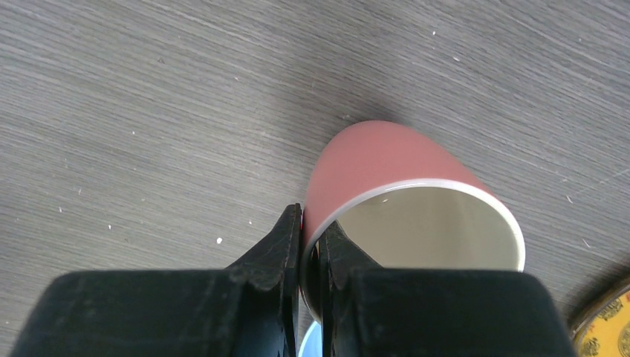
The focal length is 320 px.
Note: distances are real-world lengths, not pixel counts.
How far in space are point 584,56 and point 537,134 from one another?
53 millimetres

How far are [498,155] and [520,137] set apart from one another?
1.8 centimetres

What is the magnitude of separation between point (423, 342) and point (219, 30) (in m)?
0.20

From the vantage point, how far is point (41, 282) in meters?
0.25

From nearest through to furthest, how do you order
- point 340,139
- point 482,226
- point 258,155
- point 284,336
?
point 284,336
point 482,226
point 340,139
point 258,155

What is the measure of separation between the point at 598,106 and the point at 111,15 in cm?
31.1

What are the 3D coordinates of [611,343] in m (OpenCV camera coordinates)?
(0.261, 0.146, 0.284)

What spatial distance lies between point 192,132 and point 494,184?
0.21m

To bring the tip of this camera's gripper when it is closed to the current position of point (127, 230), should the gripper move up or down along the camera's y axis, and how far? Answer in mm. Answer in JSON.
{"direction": "down", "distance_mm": 21}

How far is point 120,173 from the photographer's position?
220 millimetres

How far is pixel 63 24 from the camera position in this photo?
0.602 ft

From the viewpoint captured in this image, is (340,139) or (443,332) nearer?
(443,332)

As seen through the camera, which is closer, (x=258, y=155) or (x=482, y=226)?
(x=482, y=226)

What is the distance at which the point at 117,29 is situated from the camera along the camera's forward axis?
0.608 ft

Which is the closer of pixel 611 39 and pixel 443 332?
pixel 443 332

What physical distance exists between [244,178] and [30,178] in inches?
5.80

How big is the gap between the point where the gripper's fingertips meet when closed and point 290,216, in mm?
24

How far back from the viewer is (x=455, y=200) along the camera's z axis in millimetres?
159

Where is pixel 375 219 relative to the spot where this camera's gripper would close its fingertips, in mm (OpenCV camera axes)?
(38, 7, 42)

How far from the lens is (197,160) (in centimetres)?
21.8

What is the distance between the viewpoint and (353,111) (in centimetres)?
20.9

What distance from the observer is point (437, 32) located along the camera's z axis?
19.2 centimetres

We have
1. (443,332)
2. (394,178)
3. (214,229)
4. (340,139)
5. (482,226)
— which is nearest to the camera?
(443,332)

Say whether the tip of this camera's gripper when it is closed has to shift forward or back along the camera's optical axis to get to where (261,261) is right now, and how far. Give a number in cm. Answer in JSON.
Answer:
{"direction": "back", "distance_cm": 6.6}

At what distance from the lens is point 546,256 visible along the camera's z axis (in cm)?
26.0

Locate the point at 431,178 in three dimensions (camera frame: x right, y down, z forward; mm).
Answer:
(37, 0, 103)

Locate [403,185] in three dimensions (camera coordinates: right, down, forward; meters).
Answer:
(0.027, 0.002, 0.101)
